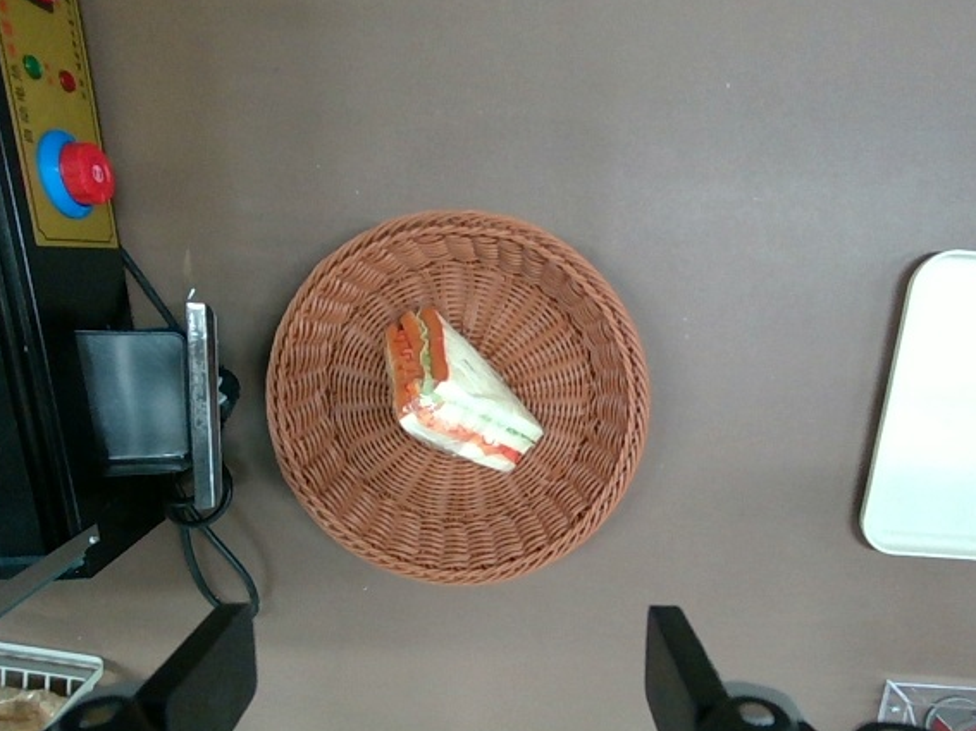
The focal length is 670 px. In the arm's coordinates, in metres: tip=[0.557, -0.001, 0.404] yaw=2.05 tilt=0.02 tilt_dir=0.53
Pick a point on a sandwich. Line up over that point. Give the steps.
Sandwich: pixel (462, 398)
Going straight down, the gripper lands at: (485, 397)
Gap right in the image ≈ -0.014 m
Gap up in the image ≈ 0.003 m
Image right, in the arm's axes = (cos(yaw), sin(yaw)) = (cos(2.05), sin(2.05)) = (-0.461, 0.887)
Image up, in the arm's axes = (-sin(yaw), cos(yaw)) = (-0.887, -0.461)
Move = gap right × image right + gap up × image up = -0.014 × (-0.461, 0.887) + 0.003 × (-0.887, -0.461) = (0.004, -0.014) m
Target = tip + move = (0.557, -0.001) + (0.004, -0.014) = (0.561, -0.015) m
Length of the move = √(0.004² + (-0.014)²) = 0.015 m
Already lined up (within 0.02 m)? 0.015 < 0.02, so yes
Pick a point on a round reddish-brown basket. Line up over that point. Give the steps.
Round reddish-brown basket: pixel (587, 479)
Going straight down, the gripper lands at: (485, 397)
Gap right in the image ≈ 0.081 m
Gap up in the image ≈ -0.081 m
Image right, in the arm's axes = (cos(yaw), sin(yaw)) = (cos(2.05), sin(2.05)) = (-0.461, 0.887)
Image up, in the arm's axes = (-sin(yaw), cos(yaw)) = (-0.887, -0.461)
Move = gap right × image right + gap up × image up = 0.081 × (-0.461, 0.887) + (-0.081) × (-0.887, -0.461) = (0.035, 0.109) m
Target = tip + move = (0.557, -0.001) + (0.035, 0.109) = (0.592, 0.108) m
Length of the move = √(0.035² + 0.109²) = 0.114 m
Already lined up (within 0.02 m)? 0.114 ≥ 0.02, so no
